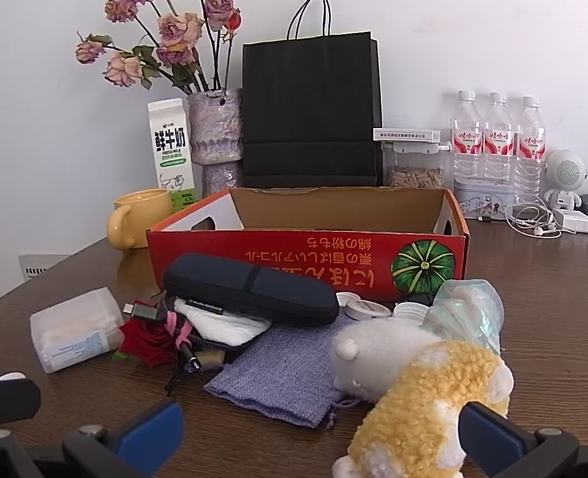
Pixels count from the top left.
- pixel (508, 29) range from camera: 67.5 cm
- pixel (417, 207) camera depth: 57.1 cm
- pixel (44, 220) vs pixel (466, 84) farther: Pixel (44, 220)
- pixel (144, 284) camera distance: 48.3 cm
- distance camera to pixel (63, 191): 111.7 cm
